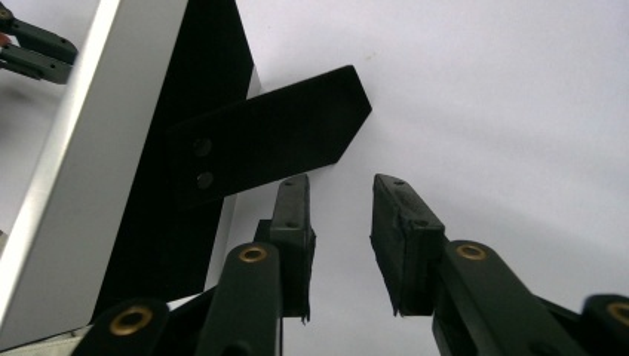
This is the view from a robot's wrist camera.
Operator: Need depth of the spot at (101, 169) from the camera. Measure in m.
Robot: Somewhere near 0.093 m.
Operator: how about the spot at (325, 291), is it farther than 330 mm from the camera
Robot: no
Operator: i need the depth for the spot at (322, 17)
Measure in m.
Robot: 0.264 m, roughly.
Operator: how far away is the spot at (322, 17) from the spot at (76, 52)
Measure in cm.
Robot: Around 19.9 cm, point to point.
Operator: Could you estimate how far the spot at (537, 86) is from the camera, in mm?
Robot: 214 mm or so.
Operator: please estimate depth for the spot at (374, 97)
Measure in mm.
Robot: Its depth is about 237 mm.
